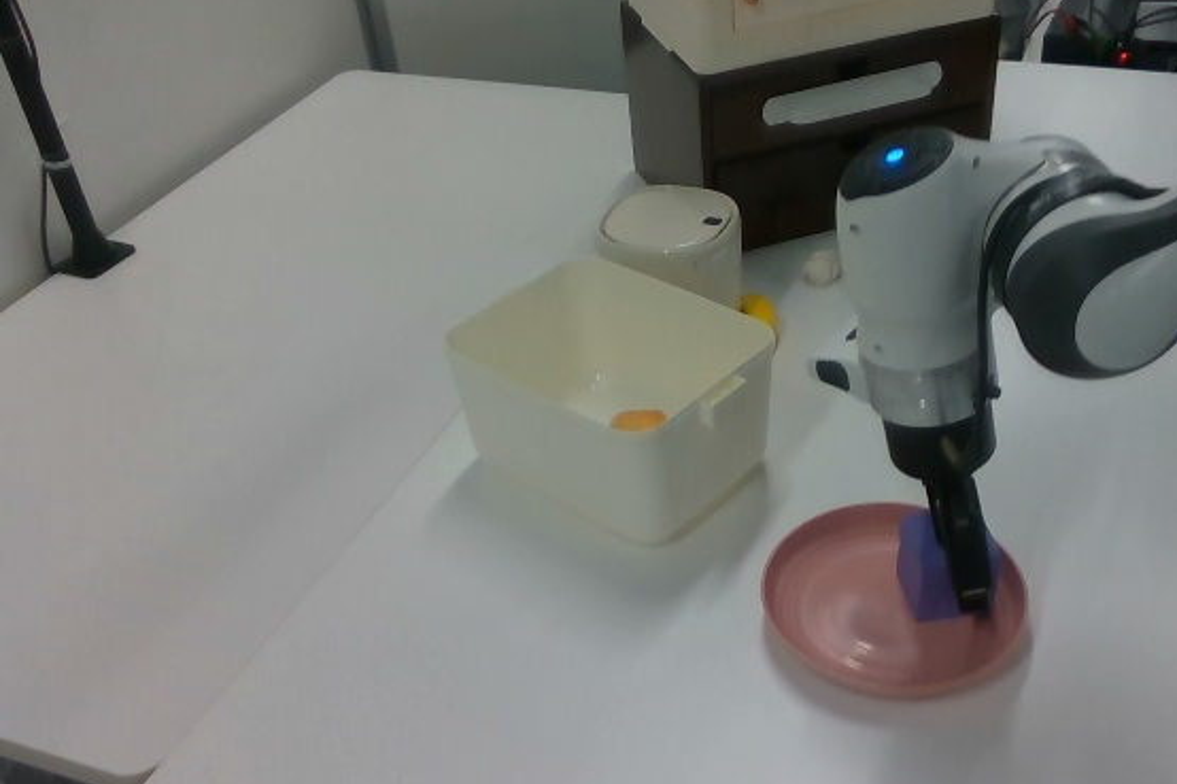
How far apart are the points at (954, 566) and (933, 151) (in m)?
0.285
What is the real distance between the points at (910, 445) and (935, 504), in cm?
6.4
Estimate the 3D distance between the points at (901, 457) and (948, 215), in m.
0.191
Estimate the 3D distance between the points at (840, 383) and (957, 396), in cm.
9.1
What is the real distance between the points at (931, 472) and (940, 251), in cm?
17.4
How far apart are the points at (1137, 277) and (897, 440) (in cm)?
22.4
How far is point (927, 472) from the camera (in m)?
0.871
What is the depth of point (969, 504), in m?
0.880
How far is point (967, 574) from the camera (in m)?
0.888
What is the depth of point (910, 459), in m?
0.872
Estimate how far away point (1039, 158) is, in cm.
77.5
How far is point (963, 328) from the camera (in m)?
0.802
